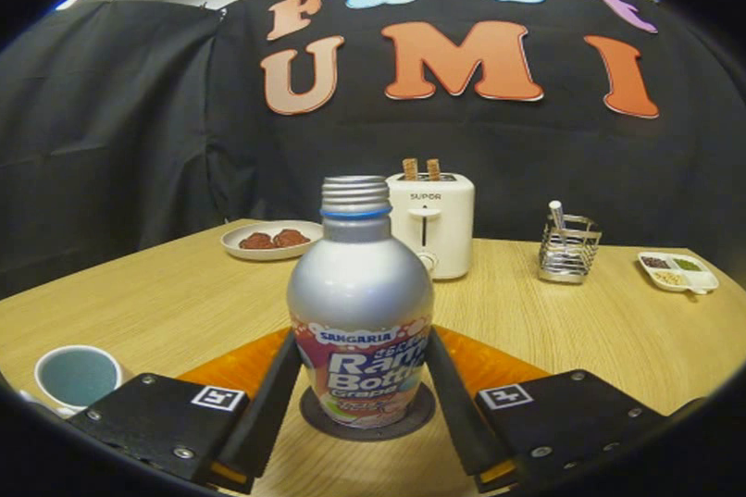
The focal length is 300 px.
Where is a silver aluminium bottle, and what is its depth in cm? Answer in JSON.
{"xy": [361, 287], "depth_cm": 10.6}
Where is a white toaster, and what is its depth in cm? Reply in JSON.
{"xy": [431, 215], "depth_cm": 37.2}
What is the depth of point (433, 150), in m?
0.685
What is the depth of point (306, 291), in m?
0.113
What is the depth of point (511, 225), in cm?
65.4
